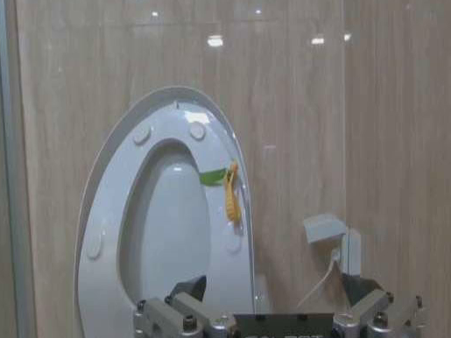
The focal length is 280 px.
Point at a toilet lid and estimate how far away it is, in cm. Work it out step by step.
Location: (155, 229)
Opposite edges: (79, 225), (249, 217)
Apparent size = √((249 − 79)² + (225 − 217)²) = 170 px
Actual size ≈ 37.4 cm
Distance from the camera = focal length × actual size ÷ apparent size = 280 × 37.4 ÷ 170 = 61.6 cm
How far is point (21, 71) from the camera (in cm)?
93.3
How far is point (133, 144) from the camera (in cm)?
65.1
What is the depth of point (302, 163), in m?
0.953
